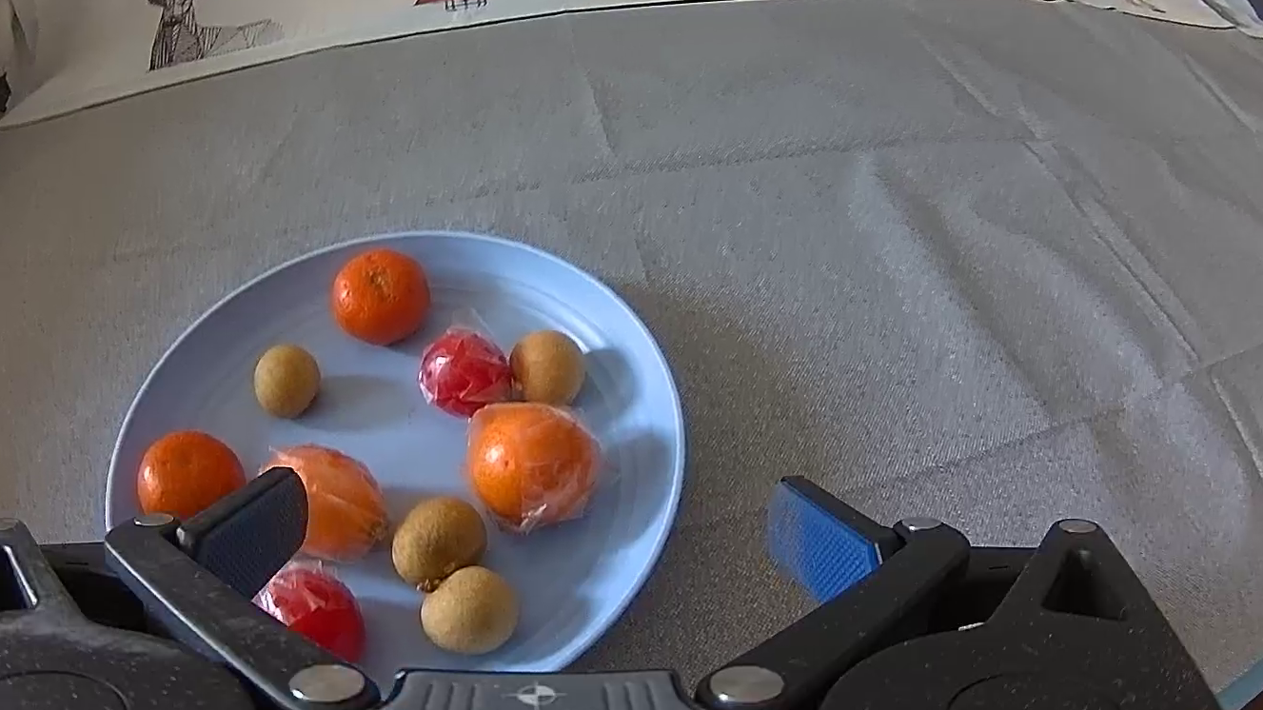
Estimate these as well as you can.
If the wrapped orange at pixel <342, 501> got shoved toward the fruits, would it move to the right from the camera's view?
Yes.
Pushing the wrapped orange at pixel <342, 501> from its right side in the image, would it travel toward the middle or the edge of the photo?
The edge.
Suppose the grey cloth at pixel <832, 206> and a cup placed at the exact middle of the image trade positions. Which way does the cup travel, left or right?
Right.
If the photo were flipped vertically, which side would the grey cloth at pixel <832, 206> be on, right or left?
Right.
